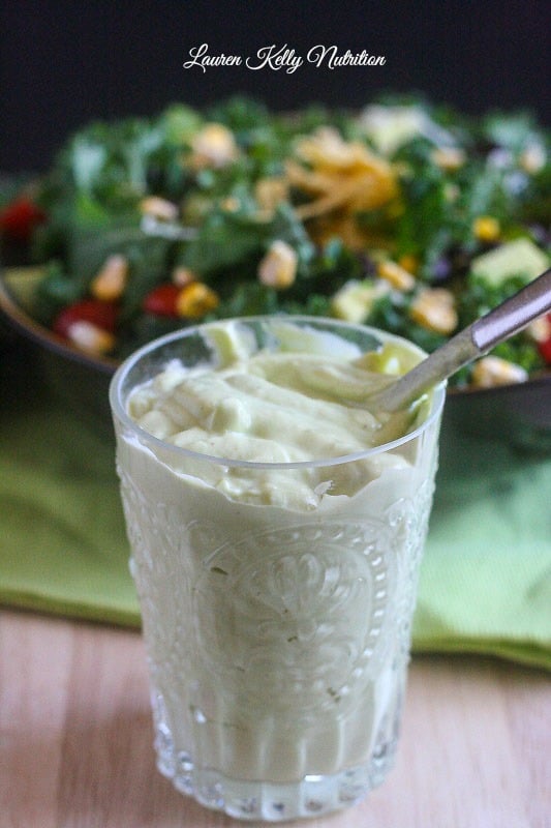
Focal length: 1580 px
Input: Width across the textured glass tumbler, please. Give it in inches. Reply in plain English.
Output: 2.6 inches wide.
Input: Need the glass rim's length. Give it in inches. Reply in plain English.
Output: Roughly 3.2 inches at its longest.
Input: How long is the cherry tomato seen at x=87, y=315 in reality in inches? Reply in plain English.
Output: It's about 0.9 inches long.
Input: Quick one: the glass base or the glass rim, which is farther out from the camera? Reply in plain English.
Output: The glass base, by depth.
